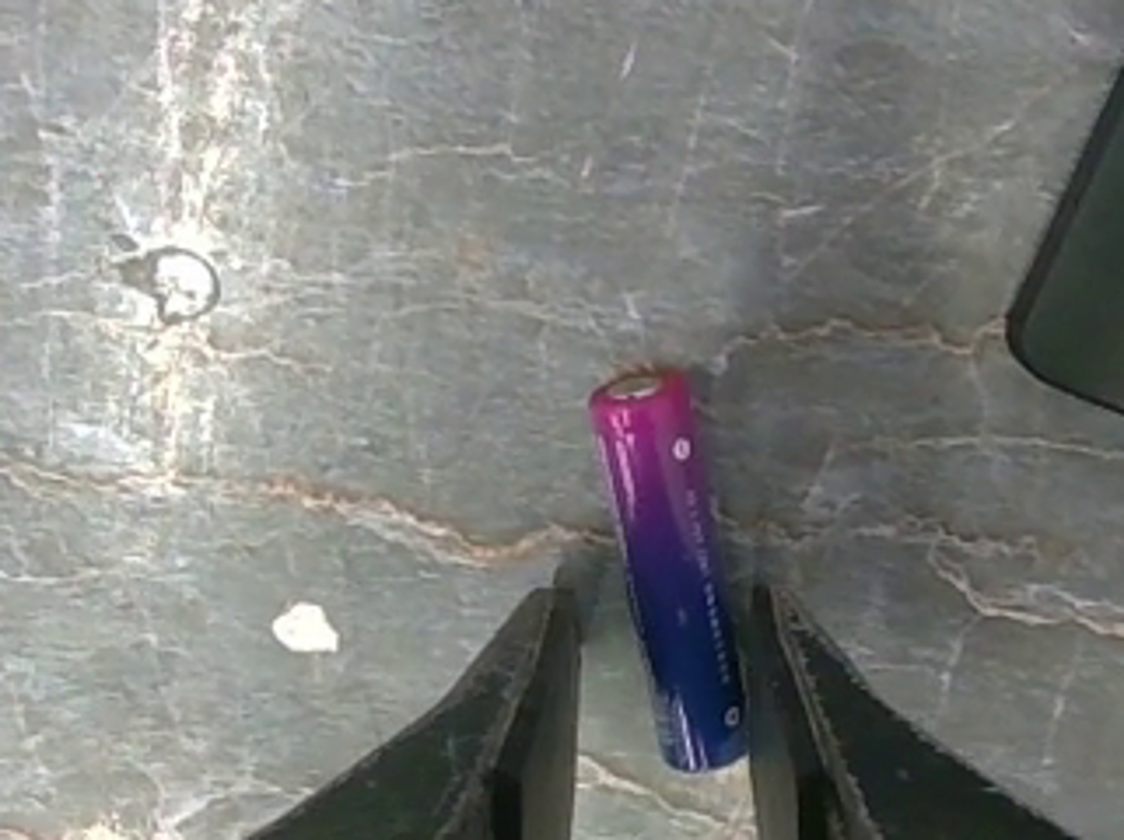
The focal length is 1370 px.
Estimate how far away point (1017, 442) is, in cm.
14.5
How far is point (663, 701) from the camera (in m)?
0.148
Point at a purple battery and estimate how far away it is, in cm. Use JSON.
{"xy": [639, 414], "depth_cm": 13.7}
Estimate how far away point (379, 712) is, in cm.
15.8
